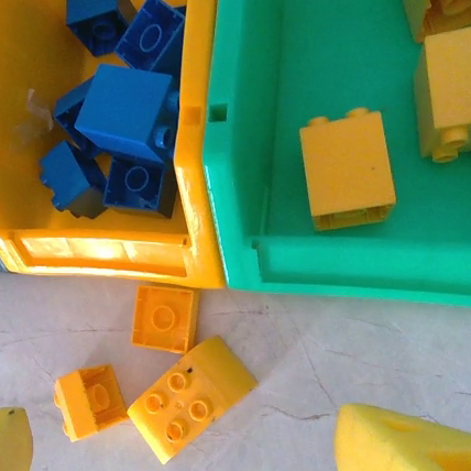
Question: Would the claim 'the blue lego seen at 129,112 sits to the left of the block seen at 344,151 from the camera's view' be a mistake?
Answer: no

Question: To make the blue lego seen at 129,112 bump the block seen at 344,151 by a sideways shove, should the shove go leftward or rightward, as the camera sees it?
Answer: rightward

